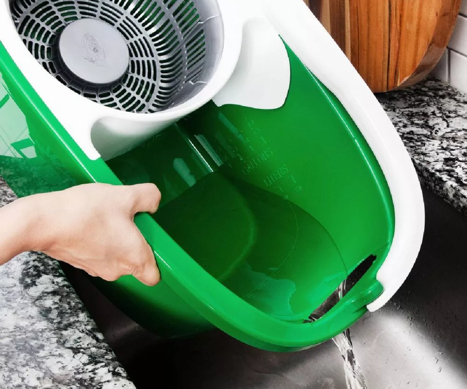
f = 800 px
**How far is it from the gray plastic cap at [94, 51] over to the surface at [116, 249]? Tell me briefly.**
The distance is about 280 millimeters.

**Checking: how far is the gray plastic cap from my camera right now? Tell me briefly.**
The gray plastic cap sits about 921 millimeters away.

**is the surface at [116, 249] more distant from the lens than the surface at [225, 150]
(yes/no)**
No

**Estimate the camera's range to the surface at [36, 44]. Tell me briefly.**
Estimated at 906 millimeters.

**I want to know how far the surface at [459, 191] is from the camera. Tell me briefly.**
It's 939 millimeters away.

